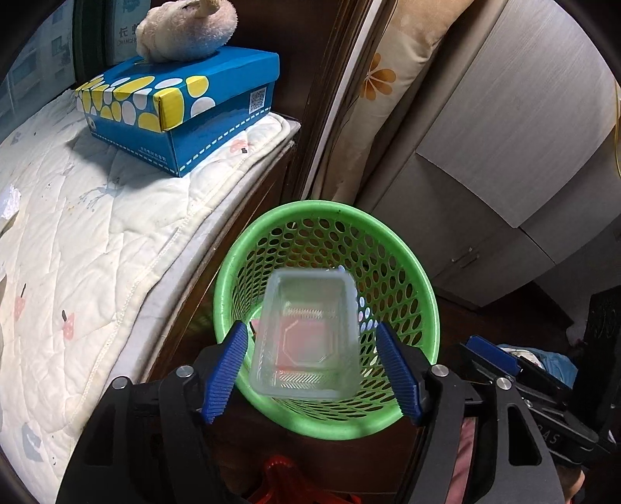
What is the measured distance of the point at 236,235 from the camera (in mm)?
249

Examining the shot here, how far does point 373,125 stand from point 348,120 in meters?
0.07

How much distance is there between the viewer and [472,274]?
2.351ft

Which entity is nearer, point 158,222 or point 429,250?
point 158,222

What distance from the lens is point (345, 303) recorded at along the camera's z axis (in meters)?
0.14

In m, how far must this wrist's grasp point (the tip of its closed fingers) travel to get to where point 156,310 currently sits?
0.11

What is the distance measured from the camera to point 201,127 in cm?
16.7

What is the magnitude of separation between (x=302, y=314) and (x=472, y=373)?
115 millimetres

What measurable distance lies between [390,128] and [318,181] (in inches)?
12.21

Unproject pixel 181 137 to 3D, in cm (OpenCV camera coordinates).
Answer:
(-10.4, -10.2, 15.3)

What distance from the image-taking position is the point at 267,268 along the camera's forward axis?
34.7cm

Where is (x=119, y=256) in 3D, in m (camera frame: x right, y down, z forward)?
(-0.145, -0.005, 0.140)

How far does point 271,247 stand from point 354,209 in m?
0.12

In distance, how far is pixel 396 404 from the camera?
21.4cm

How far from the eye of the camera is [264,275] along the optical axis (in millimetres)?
362

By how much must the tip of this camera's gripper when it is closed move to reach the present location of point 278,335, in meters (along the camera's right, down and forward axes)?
(-0.018, 0.006, 0.002)

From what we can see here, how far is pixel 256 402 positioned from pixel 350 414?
113 mm

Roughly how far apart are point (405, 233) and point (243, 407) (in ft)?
2.33

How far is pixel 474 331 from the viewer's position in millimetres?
881

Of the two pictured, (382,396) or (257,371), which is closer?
(257,371)

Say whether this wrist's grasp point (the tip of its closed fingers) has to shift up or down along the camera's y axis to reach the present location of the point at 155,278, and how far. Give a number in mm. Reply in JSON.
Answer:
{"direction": "up", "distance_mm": 24}

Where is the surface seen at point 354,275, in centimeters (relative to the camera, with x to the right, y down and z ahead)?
(7.2, 1.8, 38.2)

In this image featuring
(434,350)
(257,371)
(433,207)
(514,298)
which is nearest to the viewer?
(257,371)

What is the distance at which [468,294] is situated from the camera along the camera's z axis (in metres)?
0.82

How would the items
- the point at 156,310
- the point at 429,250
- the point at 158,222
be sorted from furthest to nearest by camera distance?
the point at 429,250 → the point at 158,222 → the point at 156,310

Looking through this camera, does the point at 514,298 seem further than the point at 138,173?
Yes

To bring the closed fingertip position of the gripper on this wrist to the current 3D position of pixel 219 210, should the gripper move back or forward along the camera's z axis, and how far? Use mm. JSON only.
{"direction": "forward", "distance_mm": 57}
